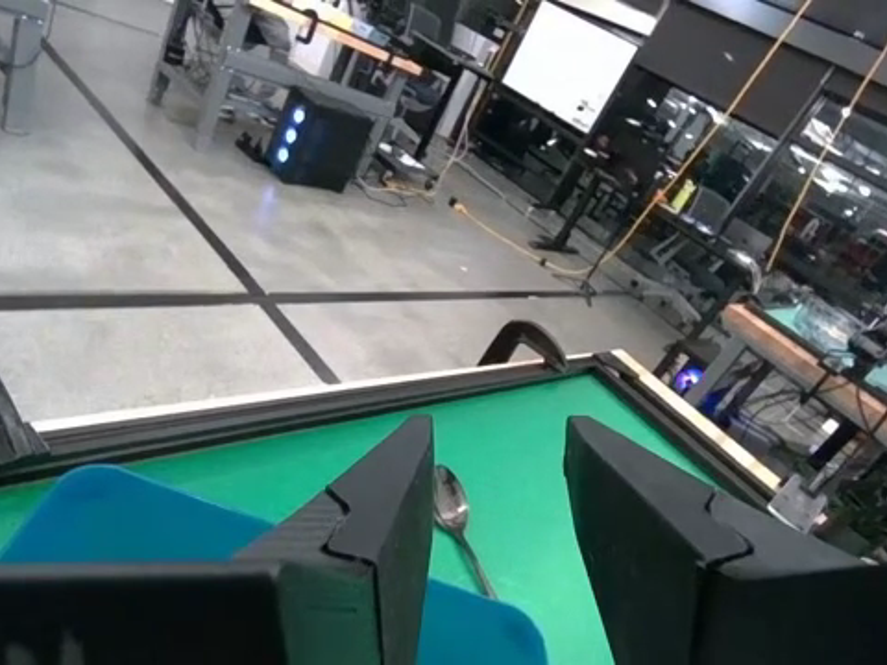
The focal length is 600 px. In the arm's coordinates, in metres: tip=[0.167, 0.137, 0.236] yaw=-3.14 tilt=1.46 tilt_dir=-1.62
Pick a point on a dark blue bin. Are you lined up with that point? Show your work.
Dark blue bin: pixel (113, 518)
Spot straight below the gripper: below the image
Error right in the image ≈ -0.087 m
Error up in the image ≈ 0.124 m
Image right, in the arm's axes = (cos(yaw), sin(yaw)) = (cos(-3.14), sin(-3.14)) = (-1.000, -0.002)
Image up, in the arm's axes = (-sin(yaw), cos(yaw)) = (0.002, -1.000)
Move = error right · image right + error up · image up = -0.087 · (-1.000, -0.002) + 0.124 · (0.002, -1.000) = (0.087, -0.124) m
Goal = tip + move = (0.167, 0.137) + (0.087, -0.124) = (0.254, 0.013) m
Length of the move = √(0.087² + (-0.124)²) = 0.151 m
Lined up (within 0.02 m)? 0.151 ≥ 0.02, so no
